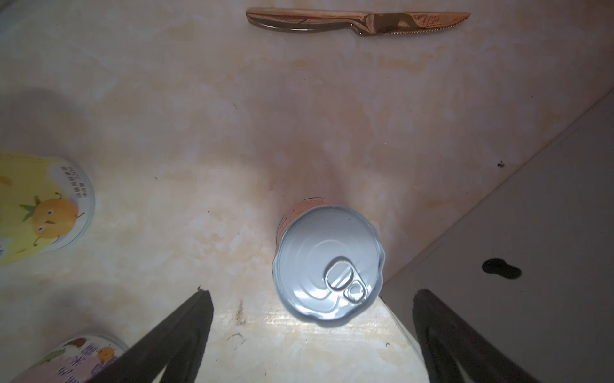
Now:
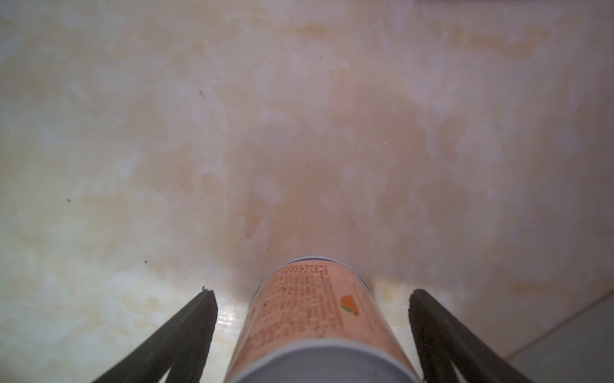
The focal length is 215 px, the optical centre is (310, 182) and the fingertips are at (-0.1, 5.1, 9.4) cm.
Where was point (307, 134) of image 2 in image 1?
[300, 124]
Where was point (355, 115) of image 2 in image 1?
[328, 111]
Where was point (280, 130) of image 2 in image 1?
[285, 123]
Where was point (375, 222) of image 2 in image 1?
[346, 172]
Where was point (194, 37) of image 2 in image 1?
[227, 71]
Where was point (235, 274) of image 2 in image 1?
[265, 212]
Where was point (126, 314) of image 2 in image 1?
[198, 246]
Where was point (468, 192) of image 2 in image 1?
[397, 150]
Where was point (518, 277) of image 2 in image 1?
[431, 197]
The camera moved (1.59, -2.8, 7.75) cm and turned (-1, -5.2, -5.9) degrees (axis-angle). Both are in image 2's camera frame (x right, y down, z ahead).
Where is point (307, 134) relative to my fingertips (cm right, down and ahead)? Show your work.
In image 1: (300, 124)
Lens distortion: small
With the camera's turn undone = (300, 124) rotated by (1, 5.2, 5.9) degrees = (326, 120)
Disparity in x = 326 - 307 = 19 px
Pixels from centre = 326 - 310 = 16 px
Depth = (focal length * move right - pixels from centre * move ahead) / disparity = (215 * 1.59 - 16 * 7.75) / 19 = (341.85 - 124) / 19 = 217.85 / 19 = 11.5 cm
Right of the camera ~ -0.2 cm
Down from the camera ~ -2.4 cm
From the fingertips = (right, down, depth) - fingertips = (-0.2, -2.4, 11.5) - (-0.1, 5.1, 9.4) = (-0.1, -7.5, 2.1) cm
Between the fingers? no
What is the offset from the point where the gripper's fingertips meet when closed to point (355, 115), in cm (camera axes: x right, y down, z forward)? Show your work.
In image 1: (328, 111)
Lens distortion: small
With the camera's turn undone = (328, 111) rotated by (1, 5.2, 5.9) degrees = (356, 109)
Disparity in y = 109 - 115 = -6 px, too small to triangulate
Depth ~ 11.8 cm
Right of the camera ~ 2.5 cm
Down from the camera ~ -3.4 cm
From the fingertips = (right, down, depth) - fingertips = (2.5, -3.4, 11.8) - (-0.1, 5.1, 9.4) = (2.6, -8.5, 2.4) cm
Between the fingers? no
